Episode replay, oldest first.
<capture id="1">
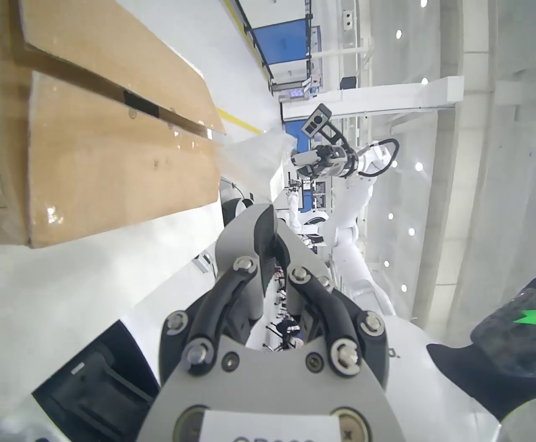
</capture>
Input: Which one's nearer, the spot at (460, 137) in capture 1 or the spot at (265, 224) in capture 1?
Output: spot at (265, 224) in capture 1
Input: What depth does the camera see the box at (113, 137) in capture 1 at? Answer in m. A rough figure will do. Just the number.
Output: 0.17
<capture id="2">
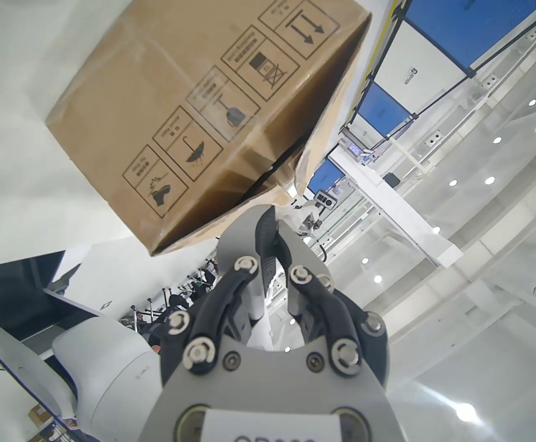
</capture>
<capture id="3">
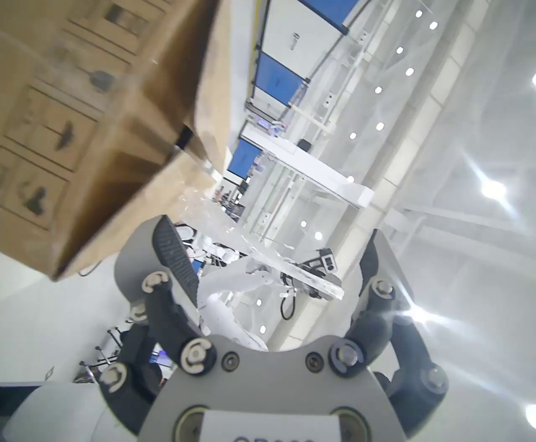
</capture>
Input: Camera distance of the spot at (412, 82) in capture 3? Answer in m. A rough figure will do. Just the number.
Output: 4.58
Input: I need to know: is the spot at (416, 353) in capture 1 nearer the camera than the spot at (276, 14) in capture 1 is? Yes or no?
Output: yes
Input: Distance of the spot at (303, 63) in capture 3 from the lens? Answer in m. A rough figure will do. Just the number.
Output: 2.97
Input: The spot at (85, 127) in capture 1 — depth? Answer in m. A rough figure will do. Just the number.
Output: 0.15
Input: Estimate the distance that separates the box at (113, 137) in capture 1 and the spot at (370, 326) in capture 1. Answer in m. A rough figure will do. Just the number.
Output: 0.24
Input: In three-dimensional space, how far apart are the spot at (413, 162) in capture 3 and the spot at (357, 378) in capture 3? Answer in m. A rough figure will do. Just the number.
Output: 6.09
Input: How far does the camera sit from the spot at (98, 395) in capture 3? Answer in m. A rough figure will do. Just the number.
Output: 0.43
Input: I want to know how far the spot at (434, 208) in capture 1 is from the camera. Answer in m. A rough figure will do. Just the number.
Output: 4.89
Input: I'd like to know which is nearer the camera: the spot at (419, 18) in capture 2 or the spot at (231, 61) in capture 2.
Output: spot at (231, 61) in capture 2
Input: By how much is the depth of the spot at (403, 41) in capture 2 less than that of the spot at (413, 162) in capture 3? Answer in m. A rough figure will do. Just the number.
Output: 2.66
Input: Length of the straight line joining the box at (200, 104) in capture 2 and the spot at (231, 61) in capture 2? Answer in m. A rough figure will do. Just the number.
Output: 0.04
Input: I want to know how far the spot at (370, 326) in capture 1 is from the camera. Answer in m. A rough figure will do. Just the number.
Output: 0.07
